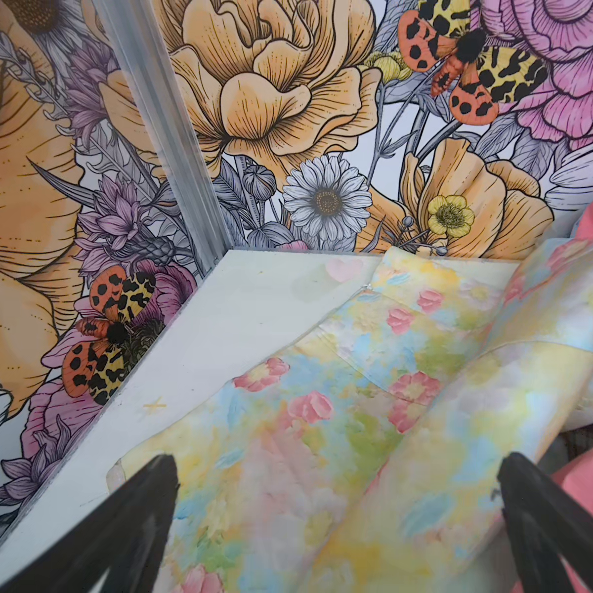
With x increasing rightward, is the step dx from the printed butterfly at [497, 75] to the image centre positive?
no
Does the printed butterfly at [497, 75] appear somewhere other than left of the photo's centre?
yes
